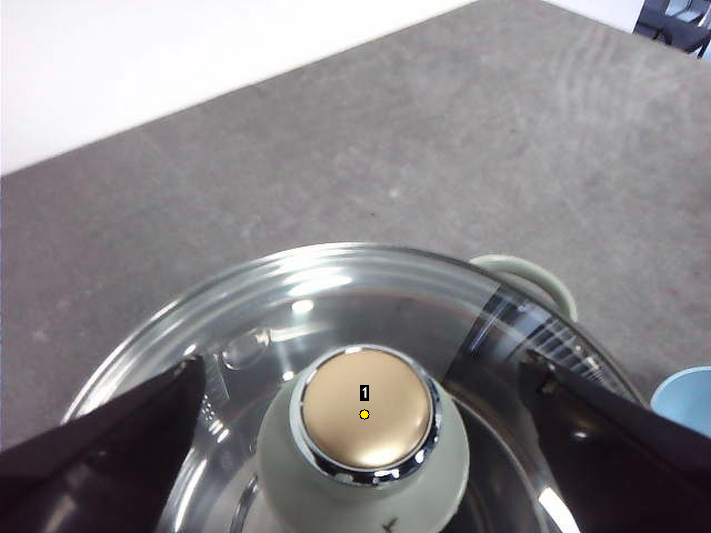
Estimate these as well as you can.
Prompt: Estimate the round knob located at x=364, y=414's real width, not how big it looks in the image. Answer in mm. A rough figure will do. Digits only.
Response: 40

